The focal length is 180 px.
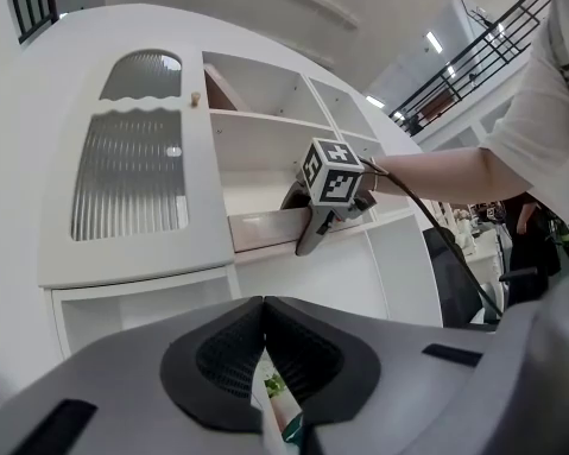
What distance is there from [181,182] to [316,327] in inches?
10.33

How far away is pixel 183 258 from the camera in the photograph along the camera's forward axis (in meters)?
0.217

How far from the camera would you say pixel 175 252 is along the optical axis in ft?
0.701

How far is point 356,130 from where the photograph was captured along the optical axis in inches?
27.06

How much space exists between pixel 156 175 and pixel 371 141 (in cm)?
69.6

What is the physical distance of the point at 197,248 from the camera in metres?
0.230

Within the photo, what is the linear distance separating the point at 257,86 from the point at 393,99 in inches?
235.56

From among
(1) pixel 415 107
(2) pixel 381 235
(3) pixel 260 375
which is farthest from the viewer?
(1) pixel 415 107

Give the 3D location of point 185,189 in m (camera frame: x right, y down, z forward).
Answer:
(-0.147, -0.055, 0.239)

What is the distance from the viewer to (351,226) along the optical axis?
40.4 centimetres

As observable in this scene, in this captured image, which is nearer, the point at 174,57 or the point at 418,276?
the point at 174,57

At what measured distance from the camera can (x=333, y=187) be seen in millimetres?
243

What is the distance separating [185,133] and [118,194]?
152 millimetres

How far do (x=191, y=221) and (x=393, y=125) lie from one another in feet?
7.268

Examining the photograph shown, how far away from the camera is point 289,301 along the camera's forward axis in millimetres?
103

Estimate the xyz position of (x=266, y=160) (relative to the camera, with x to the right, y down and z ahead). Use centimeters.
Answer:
(-5.6, -21.7, 55.6)

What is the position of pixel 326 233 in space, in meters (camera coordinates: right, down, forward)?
(0.072, 0.011, 0.310)

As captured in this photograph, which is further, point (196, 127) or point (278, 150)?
point (278, 150)

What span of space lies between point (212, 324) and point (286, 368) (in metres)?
0.055

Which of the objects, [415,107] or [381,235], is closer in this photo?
[381,235]

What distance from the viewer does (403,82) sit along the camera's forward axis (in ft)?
12.149

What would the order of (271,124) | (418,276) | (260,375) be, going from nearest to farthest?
(260,375), (271,124), (418,276)

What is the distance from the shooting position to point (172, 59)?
0.284 meters
